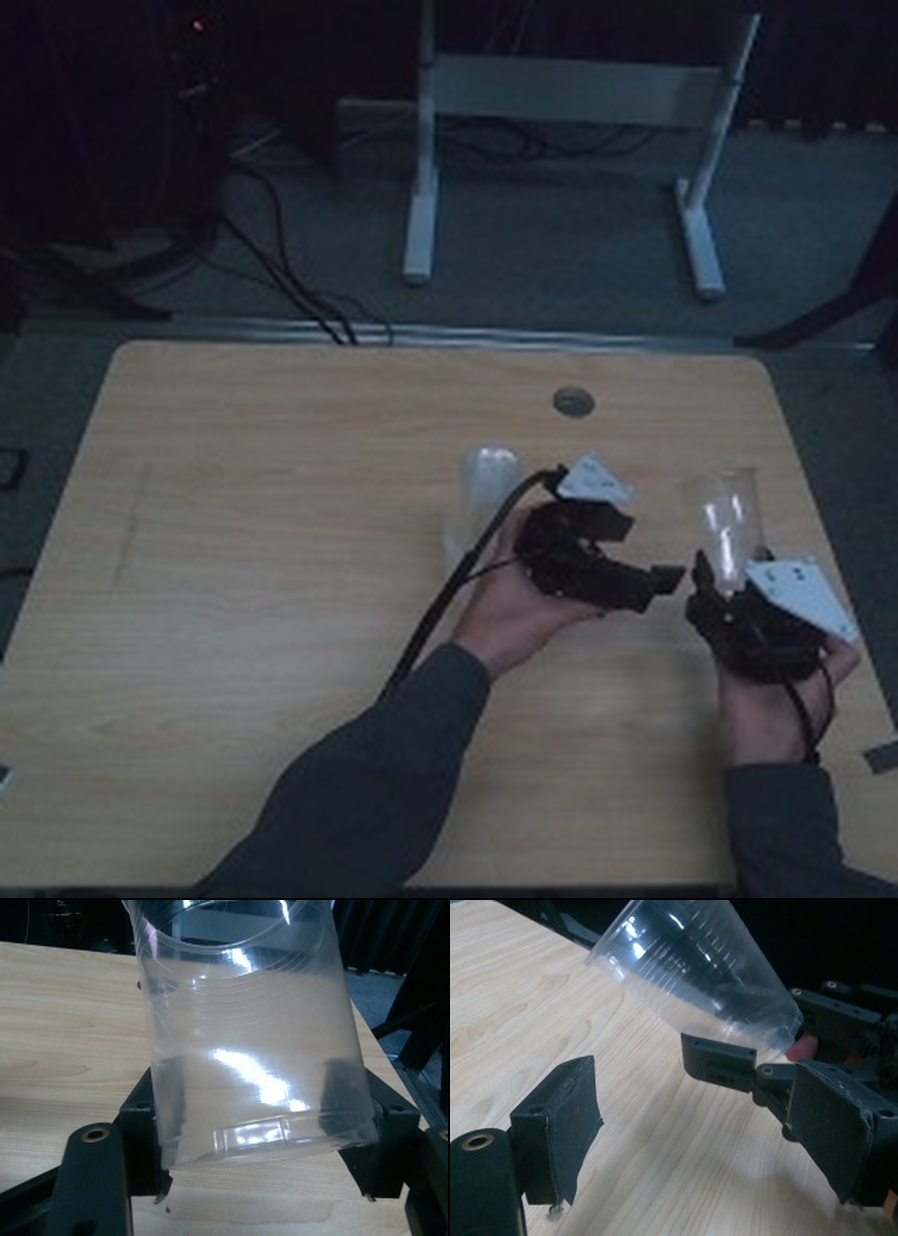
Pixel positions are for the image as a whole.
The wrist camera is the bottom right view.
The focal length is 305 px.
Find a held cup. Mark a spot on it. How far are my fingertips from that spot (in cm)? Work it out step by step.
Where the fingertips would meet: pixel (691, 1088), depth ~ 11.4 cm
Held cup: pixel (698, 969), depth ~ 13.0 cm
Forward = object depth - fingertip depth = 13.0 - 11.4 = 1.6 cm
Right of the fingertips ~ 0.5 cm
Down from the fingertips ~ -5.0 cm
Distance = sqrt(forward**2 + right**2 + down**2) = sqrt(1.6**2 + 0.5**2 + (-5.0)**2) = 5.3 cm
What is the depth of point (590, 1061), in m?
0.098
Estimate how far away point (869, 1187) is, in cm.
7.3
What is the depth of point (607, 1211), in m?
0.193
